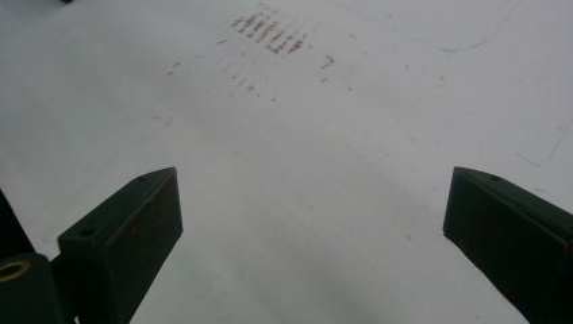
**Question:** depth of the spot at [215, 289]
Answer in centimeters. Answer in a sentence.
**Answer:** Measured from the camera, the spot at [215, 289] is 20.3 centimetres away.

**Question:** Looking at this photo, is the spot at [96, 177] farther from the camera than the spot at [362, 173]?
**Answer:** Yes

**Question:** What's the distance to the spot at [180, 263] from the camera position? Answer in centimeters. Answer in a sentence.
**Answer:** Measured from the camera, the spot at [180, 263] is 21.7 centimetres away.

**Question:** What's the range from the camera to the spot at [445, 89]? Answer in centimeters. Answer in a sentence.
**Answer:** In this image, the depth of the spot at [445, 89] is roughly 24.1 centimetres.

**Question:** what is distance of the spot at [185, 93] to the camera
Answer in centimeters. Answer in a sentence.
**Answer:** Relative to the camera, the spot at [185, 93] sits at a depth of 29.2 centimetres.

